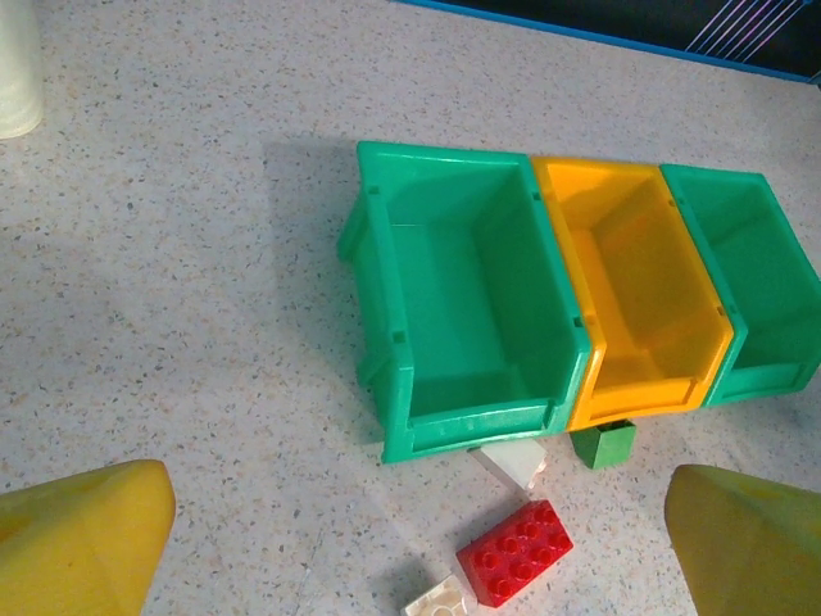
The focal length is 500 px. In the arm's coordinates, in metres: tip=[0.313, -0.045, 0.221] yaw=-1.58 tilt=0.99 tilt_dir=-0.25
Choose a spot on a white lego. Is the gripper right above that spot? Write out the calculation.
White lego: pixel (443, 593)
Where the gripper would land: (287, 535)
Offset right in the picture ≈ 0.082 m
Offset up in the picture ≈ -0.027 m
Picture right, in the arm's axes = (cos(yaw), sin(yaw)) = (cos(-1.58), sin(-1.58)) = (-0.009, -1.000)
Picture up, in the arm's axes = (-sin(yaw), cos(yaw)) = (1.000, -0.009)
Move = offset right × picture right + offset up × picture up = 0.082 × (-0.009, -1.000) + (-0.027) × (1.000, -0.009) = (-0.028, -0.082) m
Goal = tip + move = (0.313, -0.045) + (-0.028, -0.082) = (0.285, -0.127) m
Distance to move = √((-0.028)² + (-0.082)²) = 0.087 m
Lined up (within 0.02 m)? 0.087 ≥ 0.02, so no
